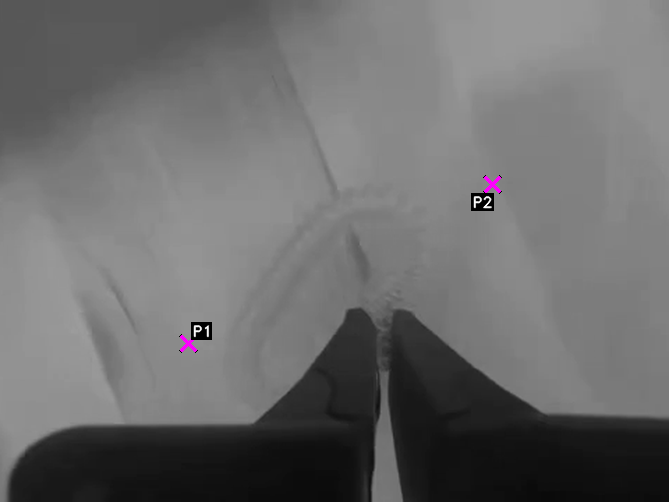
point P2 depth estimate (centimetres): 13.5
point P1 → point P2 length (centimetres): 10.6
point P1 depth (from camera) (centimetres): 14.2
